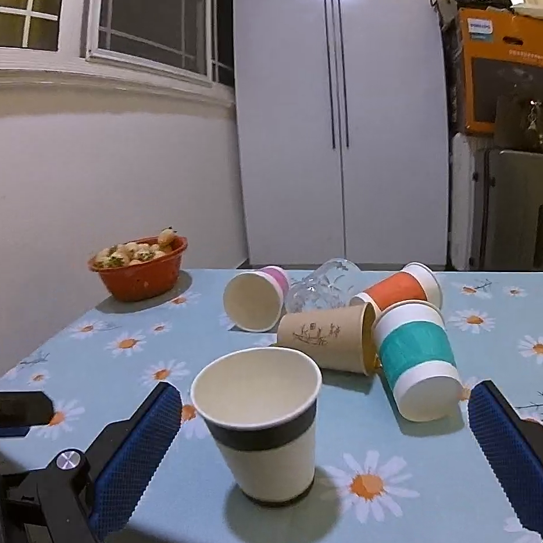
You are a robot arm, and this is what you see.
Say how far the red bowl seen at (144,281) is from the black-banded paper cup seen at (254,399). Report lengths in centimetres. 39.7
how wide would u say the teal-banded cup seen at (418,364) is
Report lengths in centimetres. 5.9
